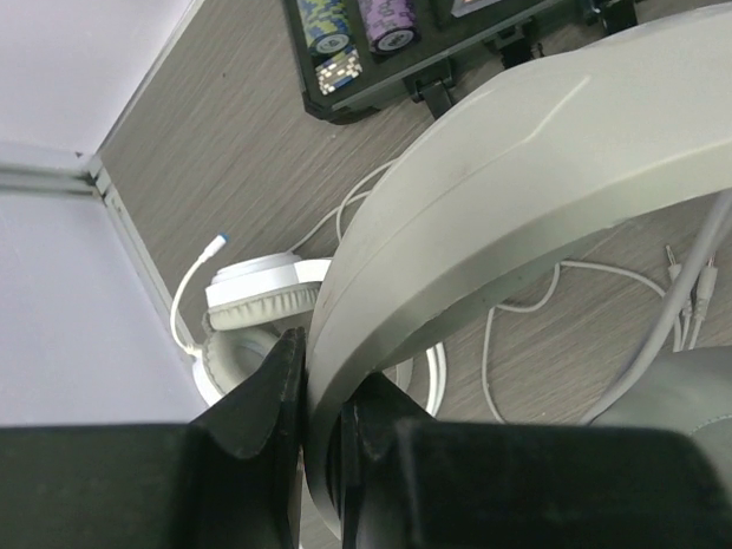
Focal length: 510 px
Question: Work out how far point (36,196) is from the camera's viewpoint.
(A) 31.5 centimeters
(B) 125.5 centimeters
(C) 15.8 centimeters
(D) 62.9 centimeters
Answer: D

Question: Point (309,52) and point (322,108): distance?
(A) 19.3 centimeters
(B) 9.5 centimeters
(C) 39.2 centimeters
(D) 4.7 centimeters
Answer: D

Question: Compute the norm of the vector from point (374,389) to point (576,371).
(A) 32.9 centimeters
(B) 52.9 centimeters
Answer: A

